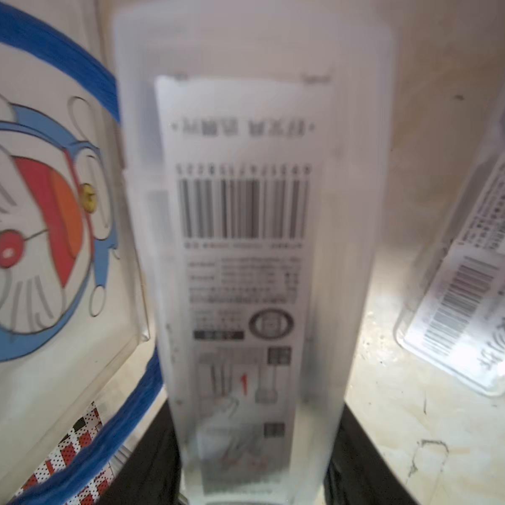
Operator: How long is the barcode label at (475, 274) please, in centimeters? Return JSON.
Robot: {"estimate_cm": 4.1}
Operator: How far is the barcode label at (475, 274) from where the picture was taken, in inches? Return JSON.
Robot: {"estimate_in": 4.0}
